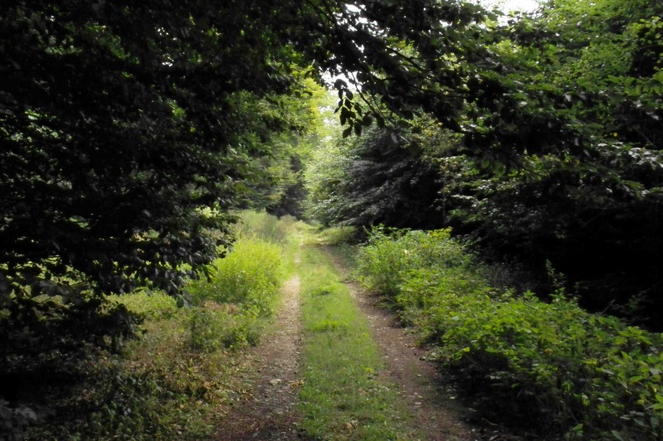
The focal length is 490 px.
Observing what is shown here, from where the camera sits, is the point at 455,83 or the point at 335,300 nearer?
the point at 455,83

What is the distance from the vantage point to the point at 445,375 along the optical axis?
7290 millimetres

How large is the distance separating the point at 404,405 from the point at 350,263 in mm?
13458

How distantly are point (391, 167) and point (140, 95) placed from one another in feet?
58.5

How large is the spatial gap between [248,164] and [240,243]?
9179 mm

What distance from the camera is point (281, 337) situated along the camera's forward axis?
372 inches

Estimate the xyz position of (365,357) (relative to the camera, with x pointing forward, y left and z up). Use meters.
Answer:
(7.85, -0.54, -2.19)

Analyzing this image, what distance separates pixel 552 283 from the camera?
10.7 meters

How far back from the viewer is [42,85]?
4278 millimetres

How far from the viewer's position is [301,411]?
5938 mm

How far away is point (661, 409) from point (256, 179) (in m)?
4.37

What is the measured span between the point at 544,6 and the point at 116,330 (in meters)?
14.0

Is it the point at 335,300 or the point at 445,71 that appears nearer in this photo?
the point at 445,71

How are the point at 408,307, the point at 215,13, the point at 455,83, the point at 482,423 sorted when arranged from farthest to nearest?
1. the point at 408,307
2. the point at 482,423
3. the point at 215,13
4. the point at 455,83

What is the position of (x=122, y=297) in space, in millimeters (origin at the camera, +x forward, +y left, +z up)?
(9566, 4046, -1486)

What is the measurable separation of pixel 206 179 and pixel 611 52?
26.3 ft

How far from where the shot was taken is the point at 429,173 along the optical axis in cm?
1926

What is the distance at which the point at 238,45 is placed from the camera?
4.99 m

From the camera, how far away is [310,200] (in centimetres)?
2975

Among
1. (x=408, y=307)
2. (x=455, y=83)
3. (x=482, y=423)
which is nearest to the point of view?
(x=455, y=83)

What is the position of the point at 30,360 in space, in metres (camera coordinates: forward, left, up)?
(5.77, 3.51, -1.63)

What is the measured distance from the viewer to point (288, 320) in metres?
10.8
